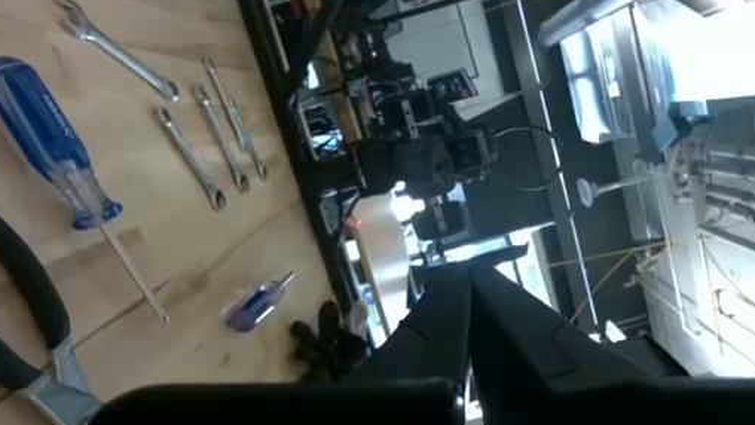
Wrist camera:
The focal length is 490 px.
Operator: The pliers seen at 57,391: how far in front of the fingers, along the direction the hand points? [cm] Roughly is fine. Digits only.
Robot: 8
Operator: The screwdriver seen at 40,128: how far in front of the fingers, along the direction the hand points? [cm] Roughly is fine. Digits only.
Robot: 15
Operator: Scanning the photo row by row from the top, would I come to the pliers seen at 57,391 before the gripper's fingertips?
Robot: no
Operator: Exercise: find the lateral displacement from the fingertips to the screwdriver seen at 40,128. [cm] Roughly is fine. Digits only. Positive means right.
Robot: -21
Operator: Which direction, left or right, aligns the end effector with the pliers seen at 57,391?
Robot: left
